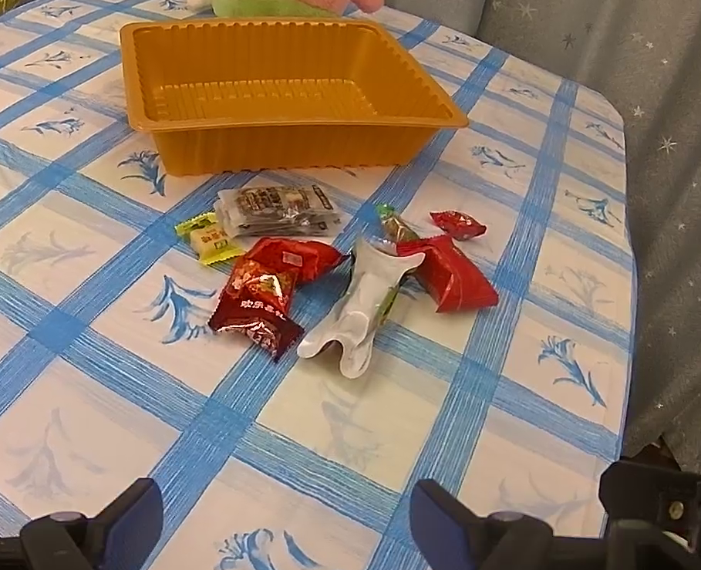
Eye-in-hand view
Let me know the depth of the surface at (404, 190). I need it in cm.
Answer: 49cm
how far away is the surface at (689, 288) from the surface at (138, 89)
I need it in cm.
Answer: 104cm
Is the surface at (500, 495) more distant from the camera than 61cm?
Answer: no
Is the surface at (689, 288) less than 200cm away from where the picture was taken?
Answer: yes
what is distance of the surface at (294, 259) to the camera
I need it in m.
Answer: 0.37m
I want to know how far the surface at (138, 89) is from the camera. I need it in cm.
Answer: 41cm
